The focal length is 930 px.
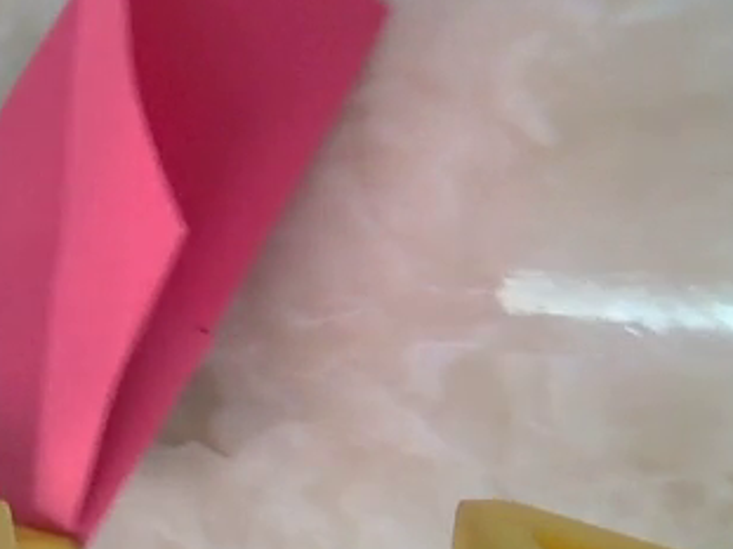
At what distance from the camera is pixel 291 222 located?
0.256m

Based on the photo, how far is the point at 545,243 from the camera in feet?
0.690

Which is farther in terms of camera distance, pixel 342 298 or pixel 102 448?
pixel 342 298

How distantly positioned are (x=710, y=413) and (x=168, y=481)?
16.4cm

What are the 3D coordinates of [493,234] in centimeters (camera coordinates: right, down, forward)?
(2.8, -0.9, 21.8)

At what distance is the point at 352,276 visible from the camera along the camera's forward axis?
0.796ft

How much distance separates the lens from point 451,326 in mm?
226

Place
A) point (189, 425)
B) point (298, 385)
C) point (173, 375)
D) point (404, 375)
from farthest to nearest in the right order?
point (189, 425) → point (298, 385) → point (404, 375) → point (173, 375)

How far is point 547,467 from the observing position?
21.2 centimetres

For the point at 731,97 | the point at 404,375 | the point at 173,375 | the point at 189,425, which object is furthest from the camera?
the point at 189,425

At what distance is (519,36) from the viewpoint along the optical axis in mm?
212

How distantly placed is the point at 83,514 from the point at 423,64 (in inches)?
5.35

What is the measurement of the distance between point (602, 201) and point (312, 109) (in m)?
0.068

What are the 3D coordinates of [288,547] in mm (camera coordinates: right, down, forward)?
(-22, 74, 259)

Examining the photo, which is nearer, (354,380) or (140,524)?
(354,380)

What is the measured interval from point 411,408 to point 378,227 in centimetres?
4.5

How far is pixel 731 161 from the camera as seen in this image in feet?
0.614

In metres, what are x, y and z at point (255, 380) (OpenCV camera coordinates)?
(-0.032, 0.030, 0.265)

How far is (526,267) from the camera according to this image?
21.3 centimetres

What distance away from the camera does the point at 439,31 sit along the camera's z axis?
0.225 metres

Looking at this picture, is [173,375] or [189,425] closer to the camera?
[173,375]

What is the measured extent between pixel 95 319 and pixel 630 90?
12.4 centimetres
